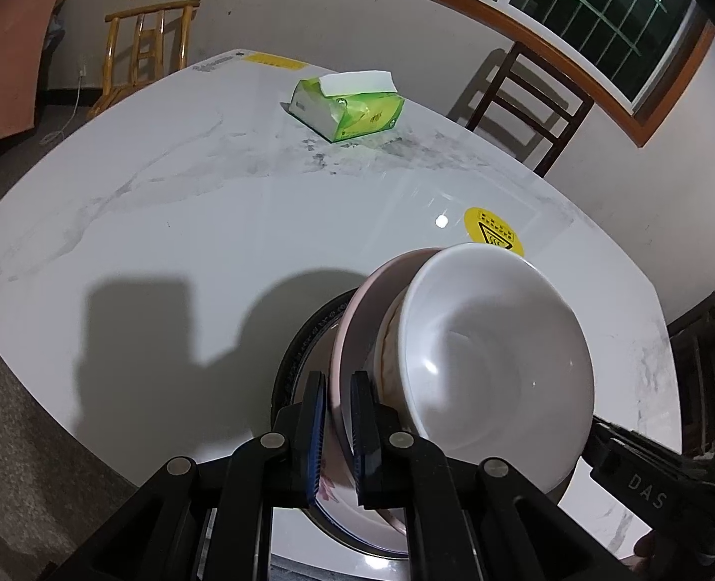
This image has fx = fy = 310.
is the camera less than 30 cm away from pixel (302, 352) yes
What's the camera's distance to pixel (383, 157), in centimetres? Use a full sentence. Measured from the camera, pixel (383, 157) is 38.1 cm away.
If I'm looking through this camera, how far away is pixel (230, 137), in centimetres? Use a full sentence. The camera is separated from pixel (230, 137) by 31.8 cm.
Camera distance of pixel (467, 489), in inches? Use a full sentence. From the viewpoint of this photo, pixel (467, 489) is 2.5 in away.
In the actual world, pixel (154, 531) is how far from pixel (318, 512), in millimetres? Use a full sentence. Going straight from pixel (154, 531) to pixel (318, 512) covers 112 mm.
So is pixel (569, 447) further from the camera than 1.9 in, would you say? yes
